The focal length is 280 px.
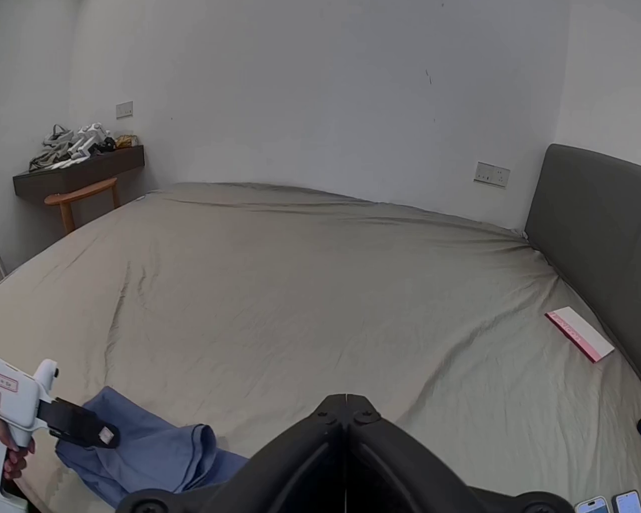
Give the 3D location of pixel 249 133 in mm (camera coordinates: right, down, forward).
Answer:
(-377, -641, 1374)

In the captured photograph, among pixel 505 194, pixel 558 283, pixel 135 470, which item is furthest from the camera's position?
pixel 505 194

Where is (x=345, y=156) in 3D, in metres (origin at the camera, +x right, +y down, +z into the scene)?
(0.114, -0.489, 1.328)

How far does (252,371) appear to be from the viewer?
0.450 meters

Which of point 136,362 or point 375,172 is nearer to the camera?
point 136,362

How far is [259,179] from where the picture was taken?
147.4 centimetres

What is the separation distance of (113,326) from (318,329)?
45.2 cm

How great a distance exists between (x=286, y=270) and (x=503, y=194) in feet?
3.800

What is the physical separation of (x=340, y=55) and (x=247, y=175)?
779mm

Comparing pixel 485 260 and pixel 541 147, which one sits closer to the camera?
pixel 485 260

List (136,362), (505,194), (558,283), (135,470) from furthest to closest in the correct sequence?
1. (505,194)
2. (558,283)
3. (136,362)
4. (135,470)

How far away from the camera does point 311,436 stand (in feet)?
0.245

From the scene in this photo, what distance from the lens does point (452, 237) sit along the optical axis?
1.046 metres

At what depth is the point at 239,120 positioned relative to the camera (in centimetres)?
135.4

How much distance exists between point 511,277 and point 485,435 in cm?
63.6

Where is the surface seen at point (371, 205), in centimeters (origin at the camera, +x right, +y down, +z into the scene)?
(23.8, -24.4, 131.3)

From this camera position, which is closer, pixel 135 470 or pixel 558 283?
pixel 135 470

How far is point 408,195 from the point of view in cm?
133.7

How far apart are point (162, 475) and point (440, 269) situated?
32.90 inches

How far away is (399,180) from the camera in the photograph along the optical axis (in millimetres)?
1317

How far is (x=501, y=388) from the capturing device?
41.5cm

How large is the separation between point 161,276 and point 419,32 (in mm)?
1405

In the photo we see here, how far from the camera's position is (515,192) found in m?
1.186
